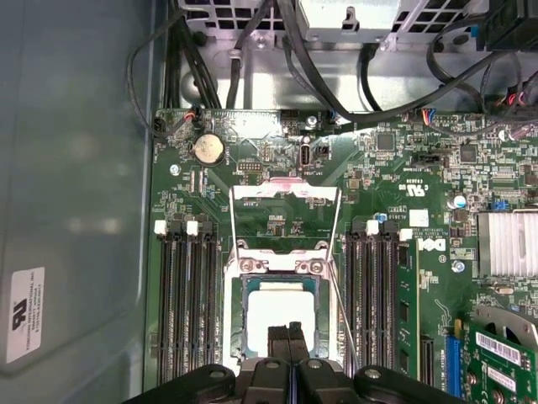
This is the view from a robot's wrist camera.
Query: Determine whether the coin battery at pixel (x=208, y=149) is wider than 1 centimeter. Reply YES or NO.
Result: YES
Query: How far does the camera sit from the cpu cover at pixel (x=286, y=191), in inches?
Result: About 9.0 inches.
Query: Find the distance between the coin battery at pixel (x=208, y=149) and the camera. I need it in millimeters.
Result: About 227 millimeters.
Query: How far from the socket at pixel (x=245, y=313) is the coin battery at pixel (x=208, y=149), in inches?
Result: Looks like 4.4 inches.
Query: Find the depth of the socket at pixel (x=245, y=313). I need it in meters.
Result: 0.217 meters.
